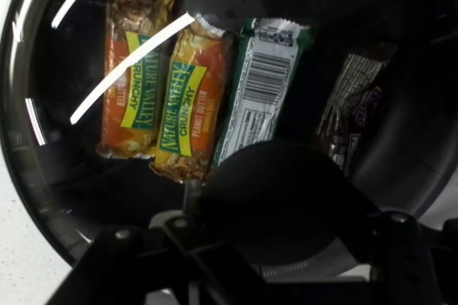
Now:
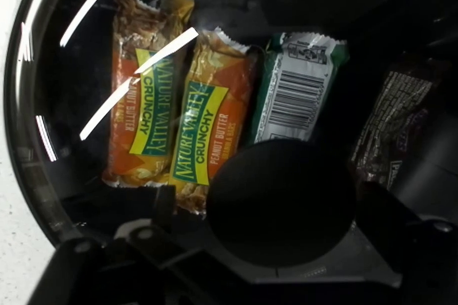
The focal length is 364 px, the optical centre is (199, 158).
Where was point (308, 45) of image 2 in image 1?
[277, 30]
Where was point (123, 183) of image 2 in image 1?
[115, 155]
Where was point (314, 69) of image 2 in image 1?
[282, 51]
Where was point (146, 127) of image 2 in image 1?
[135, 103]
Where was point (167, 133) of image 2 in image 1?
[154, 108]
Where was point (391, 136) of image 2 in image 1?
[350, 111]
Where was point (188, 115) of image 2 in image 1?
[172, 91]
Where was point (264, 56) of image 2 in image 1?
[238, 39]
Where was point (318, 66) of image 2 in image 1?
[285, 48]
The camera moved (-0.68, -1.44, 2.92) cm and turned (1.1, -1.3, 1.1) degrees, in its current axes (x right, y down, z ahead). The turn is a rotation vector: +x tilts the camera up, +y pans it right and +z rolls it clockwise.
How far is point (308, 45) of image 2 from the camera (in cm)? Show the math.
In image 1: (277, 30)
Lens distortion: small
Without the rotation = (277, 30) rotated by (-1.1, 1.3, -1.1) degrees = (283, 36)
Parallax in x = 283 - 308 = -25 px
Pixels from centre = 283 - 199 = 84 px
Depth = (focal length · move right - pixels from centre · move ahead) / parallax = (364 · (-0.68) - 84 · 2.92) / (-25) = (-247.52 - 245.28) / (-25) = -492.8 / (-25) = 19.7 cm
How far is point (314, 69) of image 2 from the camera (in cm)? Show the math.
In image 1: (282, 51)
Lens distortion: small
Without the rotation = (282, 51) rotated by (-1.1, 1.3, -1.1) degrees = (288, 56)
Parallax in x = 288 - 314 = -26 px
Pixels from centre = 288 - 199 = 89 px
Depth = (focal length · move right - pixels from centre · move ahead) / parallax = (364 · (-0.68) - 89 · 2.92) / (-26) = (-247.52 - 259.88) / (-26) = -507.4 / (-26) = 19.5 cm
